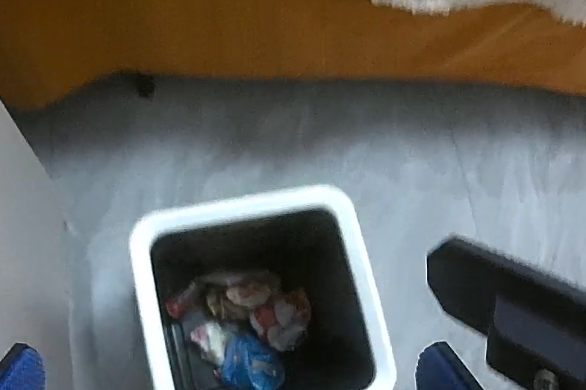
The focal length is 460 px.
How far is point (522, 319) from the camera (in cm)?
6.5
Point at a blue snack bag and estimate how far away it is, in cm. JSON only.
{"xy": [251, 370], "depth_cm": 58.7}
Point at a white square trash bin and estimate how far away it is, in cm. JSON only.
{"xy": [301, 233], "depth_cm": 48.7}
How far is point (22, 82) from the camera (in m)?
0.579
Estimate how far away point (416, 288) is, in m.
0.704
